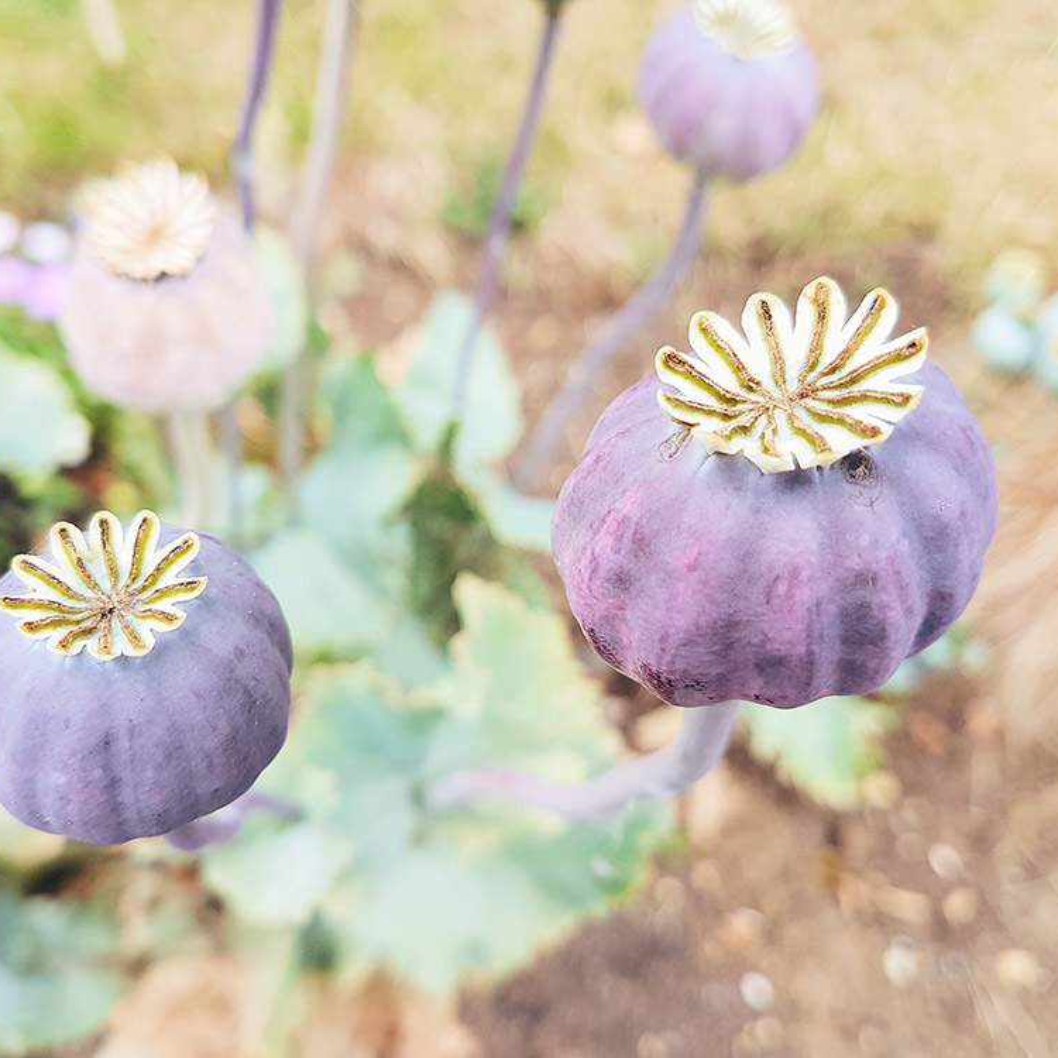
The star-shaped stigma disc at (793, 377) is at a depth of 185 mm.
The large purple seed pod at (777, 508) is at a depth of 185 mm.
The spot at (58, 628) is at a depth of 200 mm.
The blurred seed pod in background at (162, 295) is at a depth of 272 mm.
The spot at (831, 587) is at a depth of 186 mm.
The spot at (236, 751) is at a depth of 213 mm.
